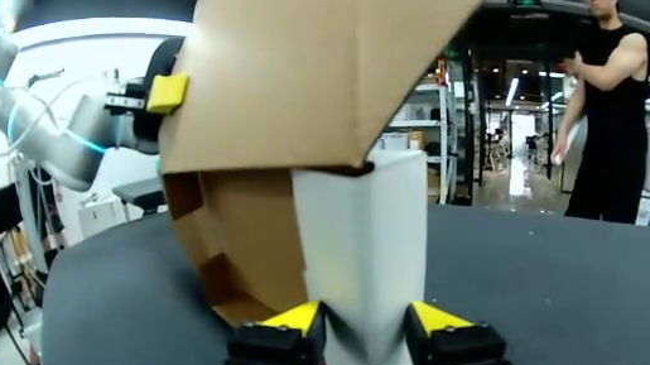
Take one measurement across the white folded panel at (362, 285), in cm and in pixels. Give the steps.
Physical span ~ 5.1 cm
Opposite edges: (305, 287), (424, 283)
Span in pixels = sqrt((424 - 305)**2 + (287 - 283)**2) = 119 px
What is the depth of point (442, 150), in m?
2.49
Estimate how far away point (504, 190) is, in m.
3.86
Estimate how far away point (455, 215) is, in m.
0.49
